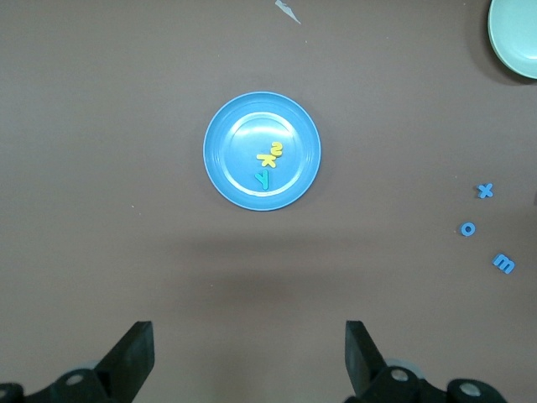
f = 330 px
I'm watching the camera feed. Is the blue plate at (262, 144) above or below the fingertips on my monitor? above
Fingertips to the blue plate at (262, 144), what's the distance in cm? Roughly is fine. 43
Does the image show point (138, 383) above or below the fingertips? below
